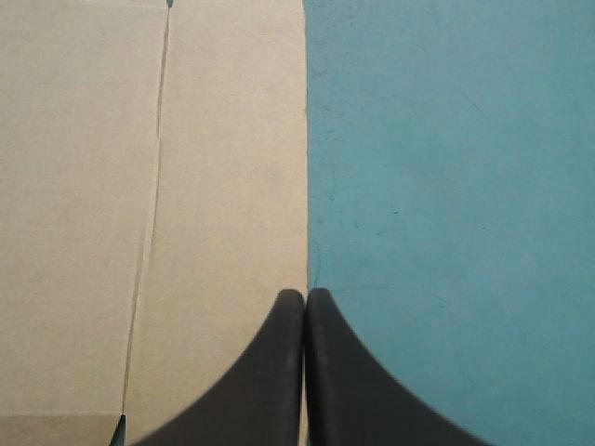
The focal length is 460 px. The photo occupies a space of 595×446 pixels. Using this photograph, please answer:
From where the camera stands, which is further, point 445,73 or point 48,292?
point 445,73

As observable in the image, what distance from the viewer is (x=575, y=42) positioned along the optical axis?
1.151 feet

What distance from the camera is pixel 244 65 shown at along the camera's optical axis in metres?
0.328

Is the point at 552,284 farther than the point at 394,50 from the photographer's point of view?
No

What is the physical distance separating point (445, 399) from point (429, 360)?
0.021 metres

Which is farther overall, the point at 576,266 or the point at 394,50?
the point at 394,50

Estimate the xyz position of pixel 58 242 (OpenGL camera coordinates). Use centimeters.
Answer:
(-14.1, -2.5, -27.3)

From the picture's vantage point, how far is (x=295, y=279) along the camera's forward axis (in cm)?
27.6

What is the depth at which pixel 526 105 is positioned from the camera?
12.96 inches

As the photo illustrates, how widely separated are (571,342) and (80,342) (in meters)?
0.281

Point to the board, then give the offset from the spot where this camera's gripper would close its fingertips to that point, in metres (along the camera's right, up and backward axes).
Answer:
(149, 186), offset (-0.094, 0.042, -0.168)

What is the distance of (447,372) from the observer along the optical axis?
26.3 centimetres

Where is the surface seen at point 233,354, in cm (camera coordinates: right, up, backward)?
(-3.5, -8.6, -25.8)

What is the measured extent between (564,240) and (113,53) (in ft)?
1.068

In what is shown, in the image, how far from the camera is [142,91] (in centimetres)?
31.4

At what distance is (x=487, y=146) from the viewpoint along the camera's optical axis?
316 mm

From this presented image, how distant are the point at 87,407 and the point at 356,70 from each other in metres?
0.270

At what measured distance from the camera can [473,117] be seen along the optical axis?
32.4cm
